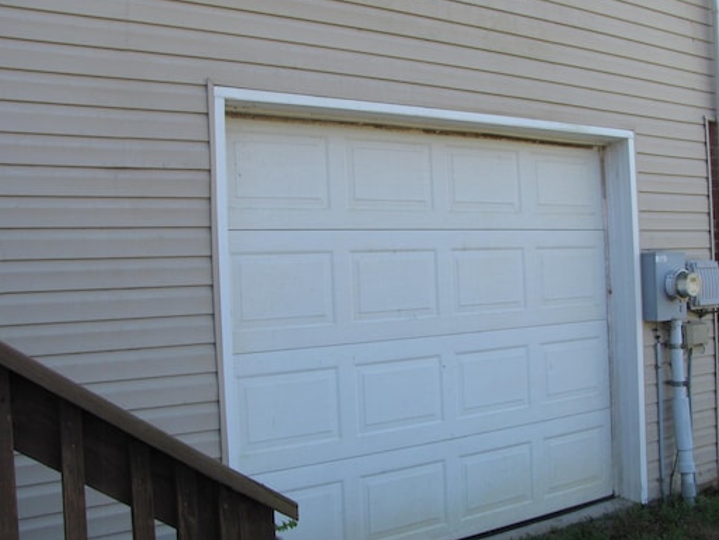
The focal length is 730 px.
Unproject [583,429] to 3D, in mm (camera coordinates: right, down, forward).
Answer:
(1413, 1005, 4526)

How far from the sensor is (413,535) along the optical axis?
3854mm

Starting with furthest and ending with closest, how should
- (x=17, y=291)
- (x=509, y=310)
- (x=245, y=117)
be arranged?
(x=509, y=310), (x=245, y=117), (x=17, y=291)

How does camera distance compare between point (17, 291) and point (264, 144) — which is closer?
point (17, 291)

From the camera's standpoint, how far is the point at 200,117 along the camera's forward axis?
10.4 feet

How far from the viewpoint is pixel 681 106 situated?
486cm

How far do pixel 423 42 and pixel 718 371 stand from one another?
3095mm

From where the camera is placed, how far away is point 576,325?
450 cm

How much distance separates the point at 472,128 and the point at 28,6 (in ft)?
7.32

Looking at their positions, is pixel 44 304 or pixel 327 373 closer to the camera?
pixel 44 304

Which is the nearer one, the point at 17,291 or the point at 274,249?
the point at 17,291

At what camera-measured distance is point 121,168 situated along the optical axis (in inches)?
119

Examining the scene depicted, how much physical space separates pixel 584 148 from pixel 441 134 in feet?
3.73

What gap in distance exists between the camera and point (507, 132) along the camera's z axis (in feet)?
13.7

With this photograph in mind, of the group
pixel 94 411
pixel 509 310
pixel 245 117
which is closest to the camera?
pixel 94 411

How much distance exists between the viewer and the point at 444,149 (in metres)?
4.04

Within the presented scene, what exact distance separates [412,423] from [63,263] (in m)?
1.92

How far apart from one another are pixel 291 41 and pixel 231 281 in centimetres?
114

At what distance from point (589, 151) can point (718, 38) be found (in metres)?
1.36

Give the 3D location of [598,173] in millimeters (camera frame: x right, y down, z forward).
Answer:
(1547, -621, 4668)

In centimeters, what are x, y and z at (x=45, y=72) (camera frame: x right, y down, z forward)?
(-122, -77, 292)

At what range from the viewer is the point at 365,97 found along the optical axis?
11.8 ft

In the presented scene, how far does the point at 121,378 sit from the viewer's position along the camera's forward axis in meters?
3.02
